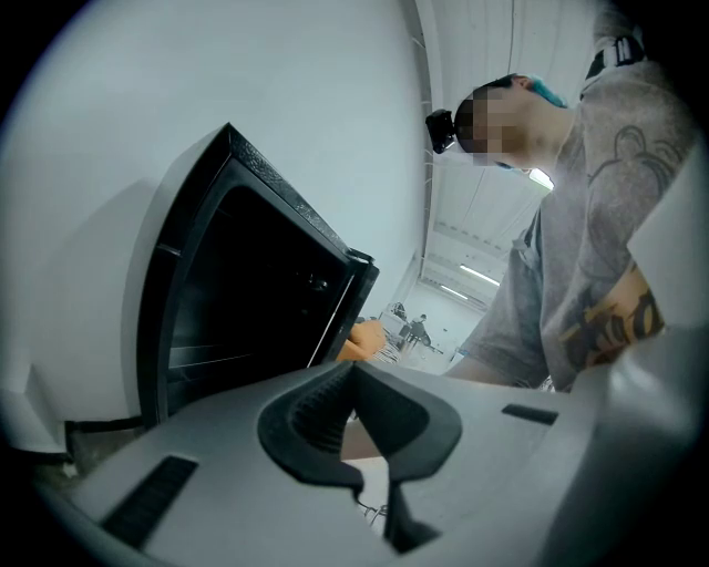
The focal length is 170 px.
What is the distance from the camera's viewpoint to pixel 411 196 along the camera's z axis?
5.514 ft

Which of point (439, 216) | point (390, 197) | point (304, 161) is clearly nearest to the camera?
point (304, 161)

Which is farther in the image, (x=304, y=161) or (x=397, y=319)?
(x=397, y=319)

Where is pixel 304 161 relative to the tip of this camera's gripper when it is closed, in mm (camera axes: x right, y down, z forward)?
(-197, -505, 419)

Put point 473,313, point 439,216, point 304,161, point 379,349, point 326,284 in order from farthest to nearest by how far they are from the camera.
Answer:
1. point 473,313
2. point 439,216
3. point 379,349
4. point 304,161
5. point 326,284

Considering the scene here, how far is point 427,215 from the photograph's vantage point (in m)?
2.598

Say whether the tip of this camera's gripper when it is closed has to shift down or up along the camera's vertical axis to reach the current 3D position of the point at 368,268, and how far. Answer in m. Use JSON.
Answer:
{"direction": "up", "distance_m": 0.087}

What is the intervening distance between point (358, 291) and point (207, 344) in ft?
1.654

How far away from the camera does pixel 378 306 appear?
2564mm

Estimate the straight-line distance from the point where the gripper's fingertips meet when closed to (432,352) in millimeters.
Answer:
5473

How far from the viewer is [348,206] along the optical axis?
2.892 ft

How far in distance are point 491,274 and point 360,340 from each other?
3.561 meters

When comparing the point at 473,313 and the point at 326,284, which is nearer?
the point at 326,284

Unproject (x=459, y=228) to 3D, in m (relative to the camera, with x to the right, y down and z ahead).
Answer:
(1.858, -0.958, 2.631)

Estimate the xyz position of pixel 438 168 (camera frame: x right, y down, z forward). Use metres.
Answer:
(0.957, -1.308, 1.593)

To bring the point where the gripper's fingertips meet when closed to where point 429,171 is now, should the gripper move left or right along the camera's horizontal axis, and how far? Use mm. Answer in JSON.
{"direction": "right", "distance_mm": 900}

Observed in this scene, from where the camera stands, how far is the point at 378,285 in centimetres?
206.0

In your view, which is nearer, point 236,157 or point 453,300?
point 236,157

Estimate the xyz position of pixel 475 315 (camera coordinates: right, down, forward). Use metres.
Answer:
(3.945, 1.074, 4.725)

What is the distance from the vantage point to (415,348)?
4.502m

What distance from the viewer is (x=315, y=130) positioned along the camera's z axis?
0.486 metres

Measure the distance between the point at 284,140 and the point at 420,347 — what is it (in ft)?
17.150

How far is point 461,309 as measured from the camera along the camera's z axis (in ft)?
15.954

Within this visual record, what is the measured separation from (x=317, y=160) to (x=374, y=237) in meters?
0.848

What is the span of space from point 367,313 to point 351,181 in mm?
1709

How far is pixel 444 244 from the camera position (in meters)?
3.195

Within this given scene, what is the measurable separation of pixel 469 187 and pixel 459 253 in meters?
1.794
